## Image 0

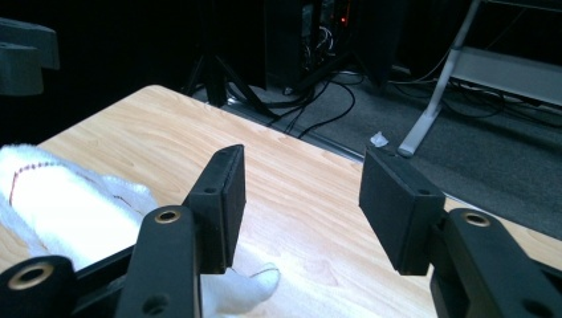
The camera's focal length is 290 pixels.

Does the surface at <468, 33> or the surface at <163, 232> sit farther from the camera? the surface at <468, 33>
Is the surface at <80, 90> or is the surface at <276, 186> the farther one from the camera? the surface at <80, 90>
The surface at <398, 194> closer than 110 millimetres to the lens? yes
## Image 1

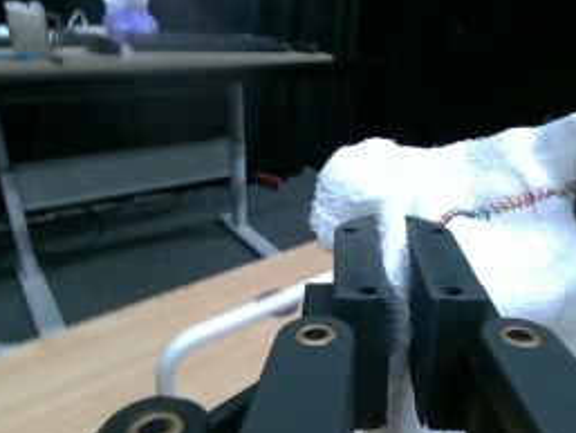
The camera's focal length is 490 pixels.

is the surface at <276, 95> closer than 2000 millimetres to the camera no
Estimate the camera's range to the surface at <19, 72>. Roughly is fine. about 1020 millimetres
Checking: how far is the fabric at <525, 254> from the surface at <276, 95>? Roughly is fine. about 2317 millimetres
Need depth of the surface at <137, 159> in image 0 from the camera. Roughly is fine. about 436 millimetres
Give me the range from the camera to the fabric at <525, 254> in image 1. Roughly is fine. about 132 millimetres
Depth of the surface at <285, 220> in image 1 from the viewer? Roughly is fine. about 2168 millimetres
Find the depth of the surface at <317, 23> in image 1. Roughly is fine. about 2346 millimetres
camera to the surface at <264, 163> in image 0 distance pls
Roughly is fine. about 421 millimetres
